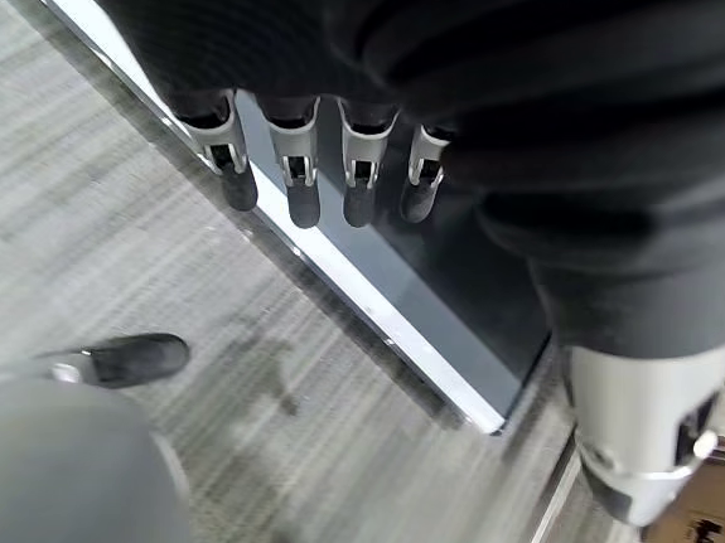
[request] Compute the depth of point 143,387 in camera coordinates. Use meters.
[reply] Approximately 0.489 m.
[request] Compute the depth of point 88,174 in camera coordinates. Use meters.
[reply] Approximately 0.524 m.
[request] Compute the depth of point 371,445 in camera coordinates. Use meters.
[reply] Approximately 0.570 m.
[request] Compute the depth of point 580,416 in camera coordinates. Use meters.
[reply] Approximately 0.080 m.
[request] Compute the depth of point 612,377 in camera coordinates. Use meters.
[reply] Approximately 0.068 m.
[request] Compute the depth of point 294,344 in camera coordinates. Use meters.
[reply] Approximately 0.563 m.
